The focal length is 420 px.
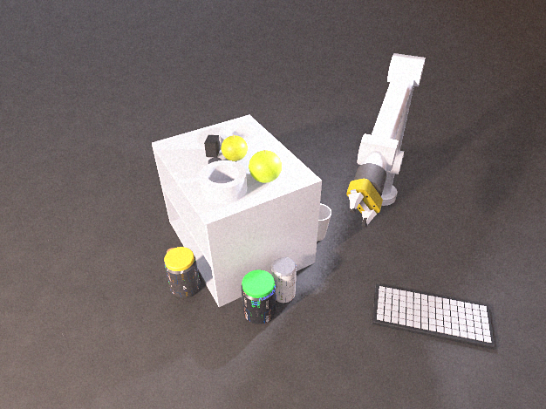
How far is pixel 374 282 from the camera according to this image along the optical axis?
122.6 centimetres

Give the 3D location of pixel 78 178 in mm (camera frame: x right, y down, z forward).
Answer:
(-740, -100, 1617)

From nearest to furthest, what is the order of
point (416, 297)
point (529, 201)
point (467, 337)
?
point (467, 337)
point (416, 297)
point (529, 201)

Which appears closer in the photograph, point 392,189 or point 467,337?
point 467,337

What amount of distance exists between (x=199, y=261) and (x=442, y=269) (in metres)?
0.727

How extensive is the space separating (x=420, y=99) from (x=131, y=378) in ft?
5.789

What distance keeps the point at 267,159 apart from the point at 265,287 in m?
0.318

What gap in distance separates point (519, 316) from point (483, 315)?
4.11 inches

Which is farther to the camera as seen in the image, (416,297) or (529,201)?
(529,201)

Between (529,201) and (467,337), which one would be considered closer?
(467,337)

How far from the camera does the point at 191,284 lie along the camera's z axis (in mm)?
1164

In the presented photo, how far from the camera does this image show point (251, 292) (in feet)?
3.437

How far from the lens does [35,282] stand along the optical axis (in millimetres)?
1239

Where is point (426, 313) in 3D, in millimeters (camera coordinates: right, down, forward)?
(409, 289, 1126)

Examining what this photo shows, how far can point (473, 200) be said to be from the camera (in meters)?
1.501

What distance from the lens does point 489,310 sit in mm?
1153

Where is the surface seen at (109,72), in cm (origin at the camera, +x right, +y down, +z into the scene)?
(-90.5, -72.9, 234.7)

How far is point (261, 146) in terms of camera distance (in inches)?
47.42

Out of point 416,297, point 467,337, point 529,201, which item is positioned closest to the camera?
point 467,337

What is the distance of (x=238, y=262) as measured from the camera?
109.7 centimetres

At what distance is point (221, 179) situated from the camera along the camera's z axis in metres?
1.082

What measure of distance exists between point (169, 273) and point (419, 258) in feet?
2.438

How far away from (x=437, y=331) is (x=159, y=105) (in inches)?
62.77
